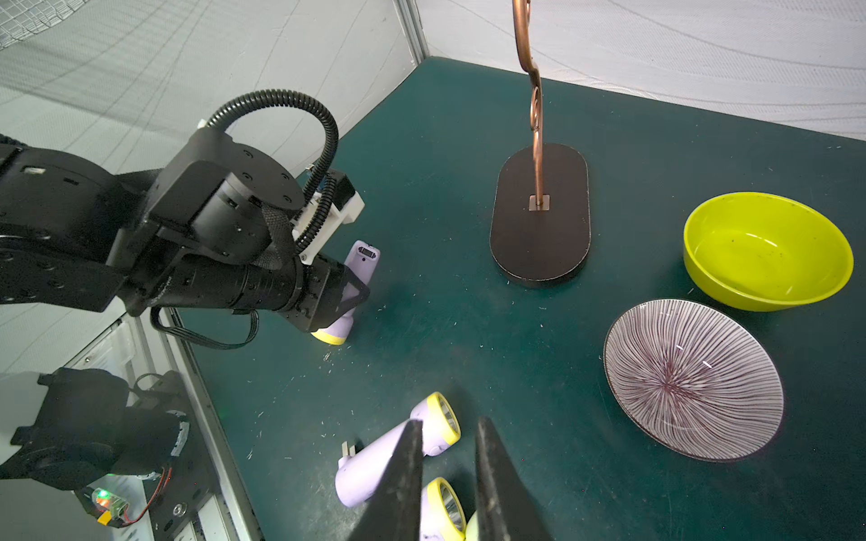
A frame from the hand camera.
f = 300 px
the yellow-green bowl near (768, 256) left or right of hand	right
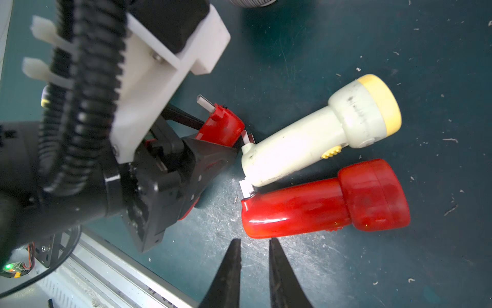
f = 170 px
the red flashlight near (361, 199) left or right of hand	right
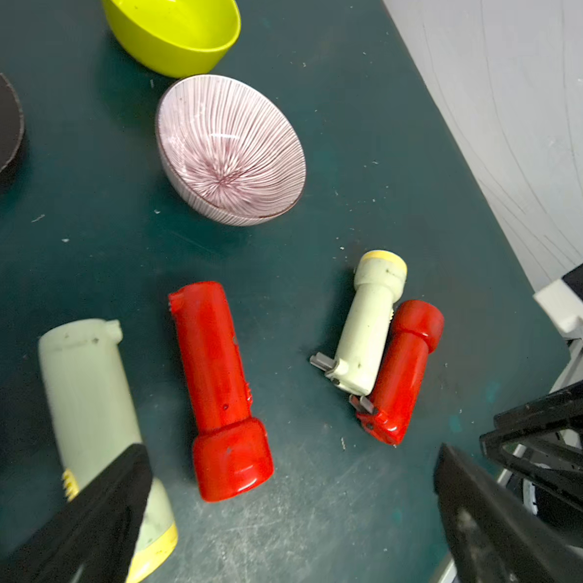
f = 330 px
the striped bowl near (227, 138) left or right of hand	left
